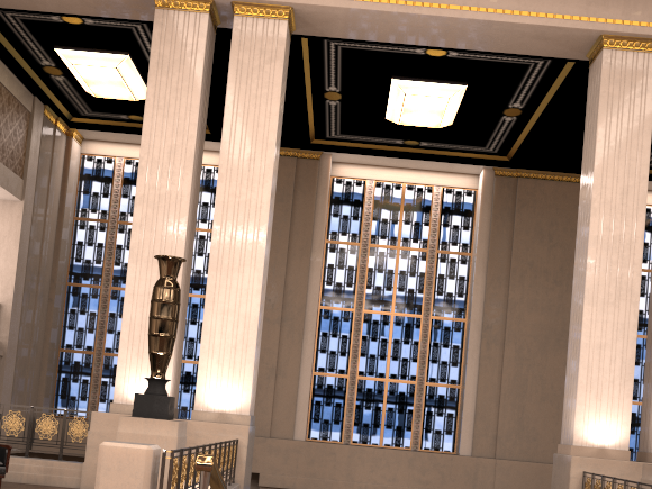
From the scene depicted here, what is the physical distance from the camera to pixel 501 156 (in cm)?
1943

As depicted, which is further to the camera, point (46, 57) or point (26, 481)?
point (46, 57)

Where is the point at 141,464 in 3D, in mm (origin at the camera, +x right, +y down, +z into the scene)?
(-1324, 1573, 6965)

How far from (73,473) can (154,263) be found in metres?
2.81

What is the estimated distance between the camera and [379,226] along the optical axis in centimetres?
2016

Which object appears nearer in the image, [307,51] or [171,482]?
[171,482]

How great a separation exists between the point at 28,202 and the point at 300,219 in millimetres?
5095

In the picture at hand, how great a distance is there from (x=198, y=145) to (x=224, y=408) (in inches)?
136

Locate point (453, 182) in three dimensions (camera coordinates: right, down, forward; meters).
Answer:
(2.58, -1.23, 20.27)

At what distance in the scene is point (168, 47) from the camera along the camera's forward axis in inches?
516

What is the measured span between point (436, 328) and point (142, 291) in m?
8.61

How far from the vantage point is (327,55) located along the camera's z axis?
595 inches

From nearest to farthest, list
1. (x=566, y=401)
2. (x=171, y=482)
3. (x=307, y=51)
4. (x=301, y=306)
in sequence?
(x=171, y=482)
(x=566, y=401)
(x=307, y=51)
(x=301, y=306)

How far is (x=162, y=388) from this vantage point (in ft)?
36.1

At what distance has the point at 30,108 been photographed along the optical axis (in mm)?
17889

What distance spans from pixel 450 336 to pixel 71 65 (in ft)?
28.8

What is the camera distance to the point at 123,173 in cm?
2039

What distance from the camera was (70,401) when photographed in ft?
64.2

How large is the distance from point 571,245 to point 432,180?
3.07m

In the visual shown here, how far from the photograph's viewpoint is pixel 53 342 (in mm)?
19356

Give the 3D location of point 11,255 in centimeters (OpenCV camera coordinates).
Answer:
(-551, 21, 1748)

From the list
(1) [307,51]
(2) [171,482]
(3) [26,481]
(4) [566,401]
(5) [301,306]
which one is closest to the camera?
(2) [171,482]

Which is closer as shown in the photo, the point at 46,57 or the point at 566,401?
the point at 566,401
